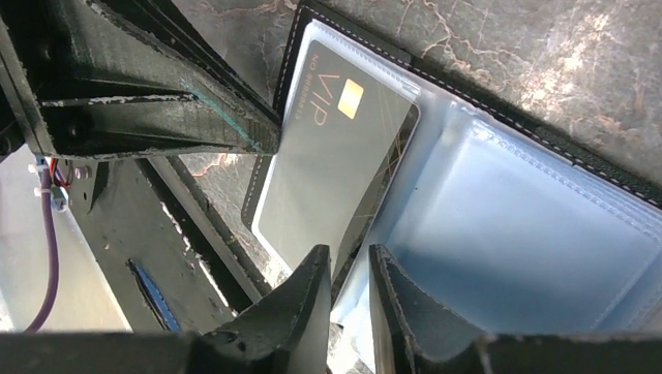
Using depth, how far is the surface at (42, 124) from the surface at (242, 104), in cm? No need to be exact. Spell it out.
seven centimetres

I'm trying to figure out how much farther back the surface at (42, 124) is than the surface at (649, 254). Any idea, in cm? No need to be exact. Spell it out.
six centimetres

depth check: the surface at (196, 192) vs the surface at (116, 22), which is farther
the surface at (196, 192)

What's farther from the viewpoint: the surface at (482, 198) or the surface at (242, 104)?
the surface at (242, 104)

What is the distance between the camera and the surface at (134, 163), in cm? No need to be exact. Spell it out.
twenty-nine centimetres

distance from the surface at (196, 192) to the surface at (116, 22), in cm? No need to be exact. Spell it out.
thirteen centimetres

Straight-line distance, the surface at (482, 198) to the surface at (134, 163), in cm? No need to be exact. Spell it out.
twenty-four centimetres

